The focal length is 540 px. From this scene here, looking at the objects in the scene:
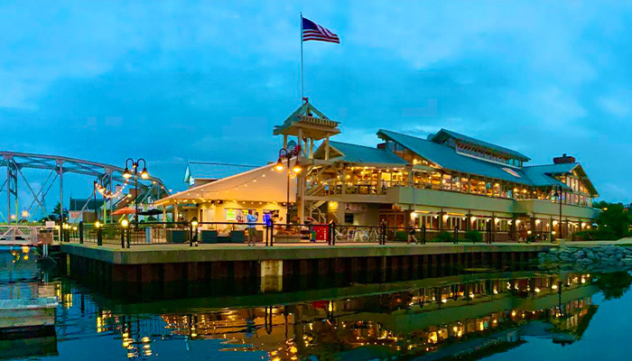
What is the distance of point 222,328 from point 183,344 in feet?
5.81

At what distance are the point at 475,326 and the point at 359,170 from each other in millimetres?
29700

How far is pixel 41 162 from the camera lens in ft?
186

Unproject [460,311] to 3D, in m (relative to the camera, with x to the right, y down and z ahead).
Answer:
(4.67, 4.23, 17.33)

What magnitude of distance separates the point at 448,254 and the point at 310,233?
9.32 metres

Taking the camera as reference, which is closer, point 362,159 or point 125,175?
point 125,175

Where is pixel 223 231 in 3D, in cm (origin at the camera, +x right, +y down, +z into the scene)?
(-496, 273, 2883)

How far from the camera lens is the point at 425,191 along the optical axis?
4488 cm

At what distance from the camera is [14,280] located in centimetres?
2755

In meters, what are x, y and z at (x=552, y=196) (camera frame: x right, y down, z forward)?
(27.19, 1.82, 61.94)

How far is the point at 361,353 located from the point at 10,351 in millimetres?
7594

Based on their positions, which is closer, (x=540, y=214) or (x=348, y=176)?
(x=348, y=176)

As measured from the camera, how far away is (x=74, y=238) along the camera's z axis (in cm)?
3991

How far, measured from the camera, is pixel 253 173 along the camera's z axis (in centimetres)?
3475

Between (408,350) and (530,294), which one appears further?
(530,294)

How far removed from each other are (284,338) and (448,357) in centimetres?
383

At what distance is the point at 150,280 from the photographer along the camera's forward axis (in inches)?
802

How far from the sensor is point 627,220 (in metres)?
64.9

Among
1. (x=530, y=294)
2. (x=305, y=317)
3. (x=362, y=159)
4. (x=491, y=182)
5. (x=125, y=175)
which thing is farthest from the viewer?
(x=491, y=182)

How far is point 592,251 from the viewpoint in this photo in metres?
42.1

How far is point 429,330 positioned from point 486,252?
76.7ft

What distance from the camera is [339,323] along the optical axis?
48.2ft

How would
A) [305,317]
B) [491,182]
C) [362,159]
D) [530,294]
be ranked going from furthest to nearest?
[491,182] → [362,159] → [530,294] → [305,317]
